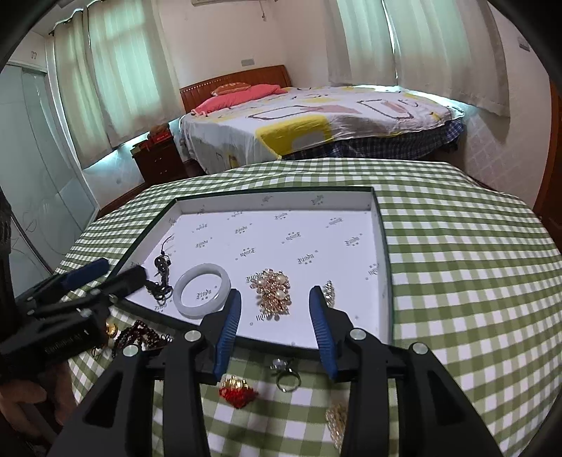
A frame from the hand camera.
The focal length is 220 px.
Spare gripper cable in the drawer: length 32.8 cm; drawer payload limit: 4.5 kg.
> need distance the spot at 313,160 to the dark corded pendant seen at 164,275
approximately 41.0 centimeters
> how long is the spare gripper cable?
The spare gripper cable is 32.8 cm long.
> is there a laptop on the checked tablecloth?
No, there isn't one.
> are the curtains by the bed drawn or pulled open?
The curtains are drawn across the windows.
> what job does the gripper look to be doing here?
It seems to be sorting small jewellery and trinkets into a shallow white tray.
